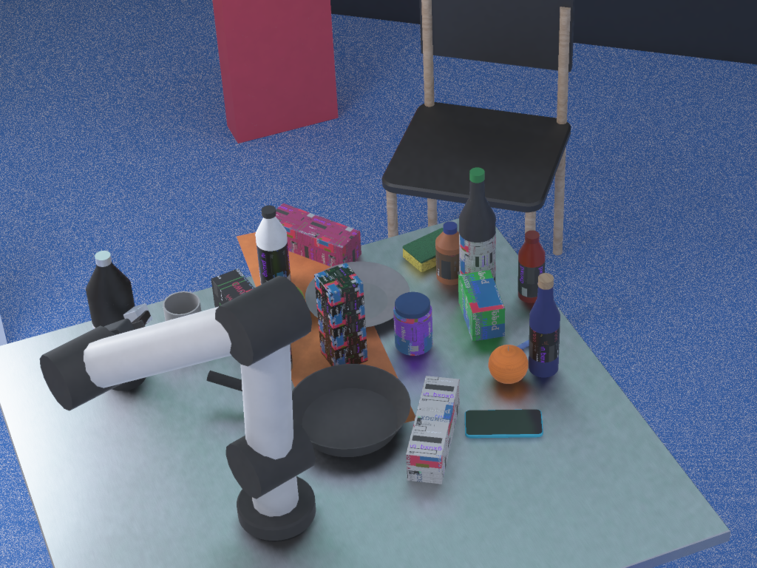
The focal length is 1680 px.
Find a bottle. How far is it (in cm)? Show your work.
Position in the image: (272, 247)
Edges: (256, 245), (287, 242)
Size in the image = sqrt((287 - 256)^2 + (245 - 242)^2) = 31 px
True size: about 6.5 cm
Depth = focal length * true size / size in the image = 1680 * 6.5 / 31 = 352.3 cm
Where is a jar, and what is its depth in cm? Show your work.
Position in the image: (413, 324)
Edges: (412, 292), (414, 355)
Size in the image = sqrt((414 - 412)^2 + (355 - 292)^2) = 63 px
True size: about 12.8 cm
Depth = focal length * true size / size in the image = 1680 * 12.8 / 63 = 341.3 cm
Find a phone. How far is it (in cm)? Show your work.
Position in the image: (503, 423)
Edges: (465, 424), (542, 423)
Size in the image = sqrt((542 - 465)^2 + (424 - 423)^2) = 77 px
True size: about 14.8 cm
Depth = focal length * true size / size in the image = 1680 * 14.8 / 77 = 322.9 cm
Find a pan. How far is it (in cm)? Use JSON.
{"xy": [345, 407], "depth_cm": 330.1}
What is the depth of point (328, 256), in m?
3.637
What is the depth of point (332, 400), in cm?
331.9
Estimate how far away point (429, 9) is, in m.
4.544
